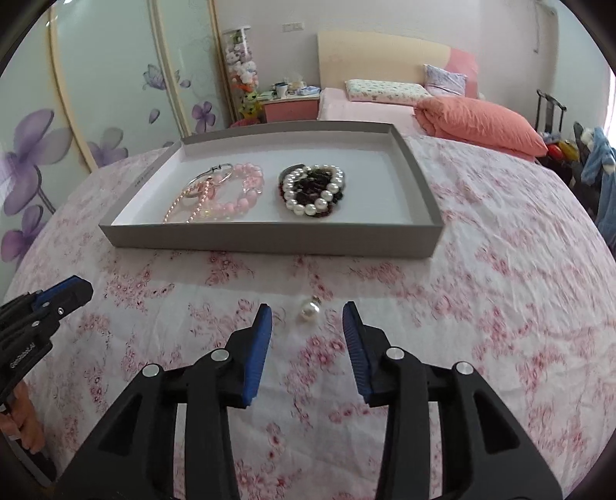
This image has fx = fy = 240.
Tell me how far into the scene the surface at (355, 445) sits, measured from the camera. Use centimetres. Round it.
~9cm
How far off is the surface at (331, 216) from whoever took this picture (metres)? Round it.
~0.20m
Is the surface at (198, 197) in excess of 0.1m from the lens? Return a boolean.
true
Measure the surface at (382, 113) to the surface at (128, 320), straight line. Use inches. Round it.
~61in
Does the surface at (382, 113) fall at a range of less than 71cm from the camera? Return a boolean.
false
